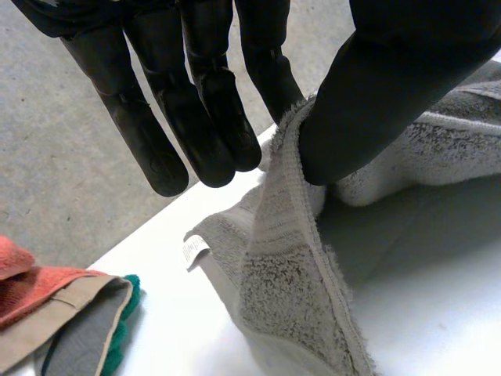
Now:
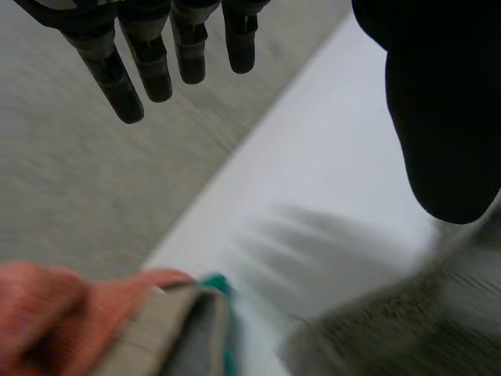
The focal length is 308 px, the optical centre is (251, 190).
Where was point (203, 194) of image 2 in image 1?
[146, 224]
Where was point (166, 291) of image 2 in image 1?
[94, 276]
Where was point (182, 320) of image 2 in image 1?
[100, 295]
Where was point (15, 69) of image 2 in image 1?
[18, 96]
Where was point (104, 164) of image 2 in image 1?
[69, 183]
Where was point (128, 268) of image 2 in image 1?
hidden
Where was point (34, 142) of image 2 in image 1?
[15, 154]
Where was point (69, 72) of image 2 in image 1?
[61, 107]
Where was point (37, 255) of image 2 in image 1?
out of view
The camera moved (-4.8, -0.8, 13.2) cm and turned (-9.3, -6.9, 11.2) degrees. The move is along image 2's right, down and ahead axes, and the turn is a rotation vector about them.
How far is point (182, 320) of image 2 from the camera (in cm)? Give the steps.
In image 1: (100, 295)
Lens distortion: small
With the camera's turn undone = (100, 295) rotated by (9.3, 6.9, -11.2) degrees = (165, 260)
Shift in y = 260 - 320 = -60 px
Pixels from centre = 260 - 190 = 70 px
Depth = (focal length * move down - pixels from centre * move ahead) / shift = (308 * (-0.8) - 70 * 13.2) / (-60) = (-246.4 - 924) / (-60) = -1170.4 / (-60) = 19.5 cm
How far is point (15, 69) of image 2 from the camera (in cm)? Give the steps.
In image 1: (18, 96)
Lens distortion: small
With the camera's turn undone = (18, 96) rotated by (9.3, 6.9, -11.2) degrees = (44, 92)
Shift in x = 44 - 15 = 29 px
Pixels from centre = 44 - 251 = -207 px
Depth = (focal length * move right - pixels from centre * move ahead) / shift = (308 * (-4.8) - (-207) * 13.2) / 29 = (-1478.4 - (-2732.4)) / 29 = 1254 / 29 = 43.2 cm
